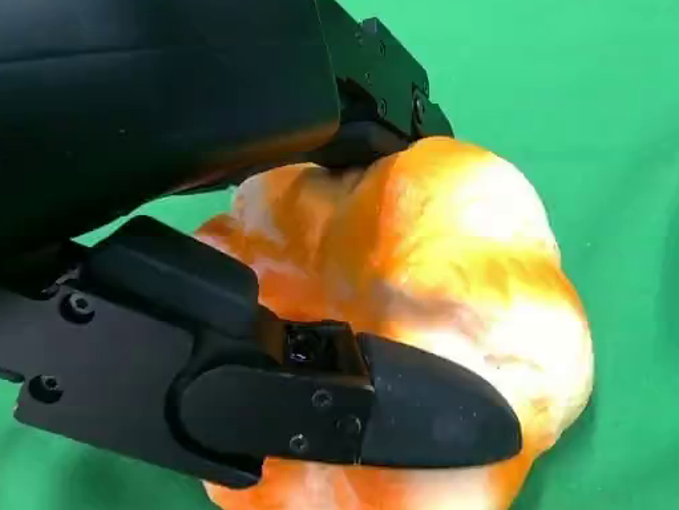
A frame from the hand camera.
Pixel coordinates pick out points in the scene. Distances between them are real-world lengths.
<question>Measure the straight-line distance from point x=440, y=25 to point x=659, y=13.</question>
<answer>About 101 mm.</answer>
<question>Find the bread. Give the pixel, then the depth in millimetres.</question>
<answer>x=483, y=299, 98 mm</answer>
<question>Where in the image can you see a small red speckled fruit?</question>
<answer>I'd need a view that shows the small red speckled fruit, and this one doesn't.</answer>
